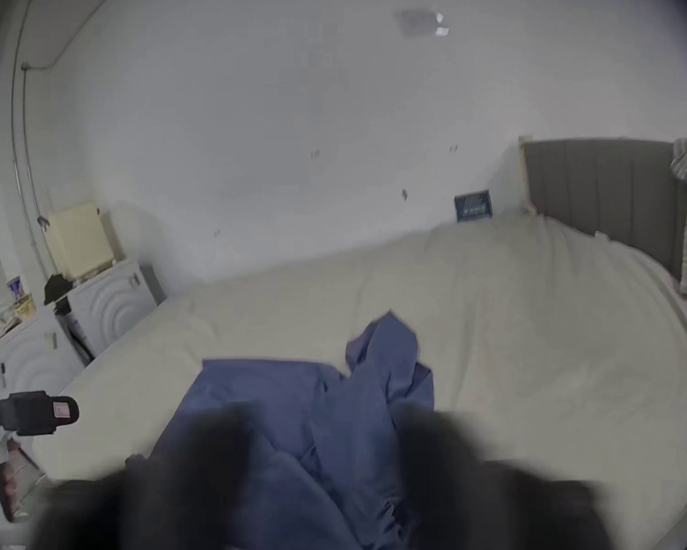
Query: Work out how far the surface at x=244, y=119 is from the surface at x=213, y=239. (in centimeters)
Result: Roughly 66.6 cm in a straight line.
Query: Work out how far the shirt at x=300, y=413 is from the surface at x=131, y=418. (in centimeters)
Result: Roughly 44.8 cm in a straight line.
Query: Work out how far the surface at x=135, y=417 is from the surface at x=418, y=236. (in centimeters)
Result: Roughly 115.1 cm in a straight line.
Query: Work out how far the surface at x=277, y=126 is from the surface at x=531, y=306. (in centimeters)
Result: Roughly 119.7 cm in a straight line.
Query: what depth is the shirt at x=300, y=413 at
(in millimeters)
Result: That's 356 mm.
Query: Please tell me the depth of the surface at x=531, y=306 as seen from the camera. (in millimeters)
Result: Maybe 431 mm.
